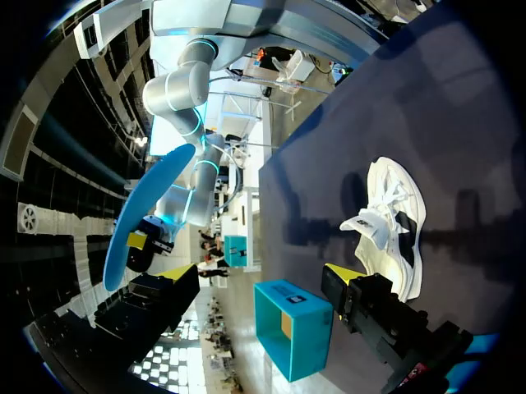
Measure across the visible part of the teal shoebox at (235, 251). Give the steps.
Physical span ~ 28.7 cm
Endpoints: (235, 235), (235, 266)
Span in pixels = 266 - 235 = 31 px
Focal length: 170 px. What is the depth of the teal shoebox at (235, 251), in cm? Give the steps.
Depth = focal length * physical span / span in pixels = 170 * 28.7 / 31 = 157.4 cm
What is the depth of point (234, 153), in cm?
425.0
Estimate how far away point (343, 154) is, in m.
0.429
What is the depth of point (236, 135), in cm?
418.3
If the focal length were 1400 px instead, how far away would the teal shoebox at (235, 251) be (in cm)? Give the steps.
Depth = focal length * physical span / span in pixels = 1400 * 28.7 / 31 = 1296.1 cm
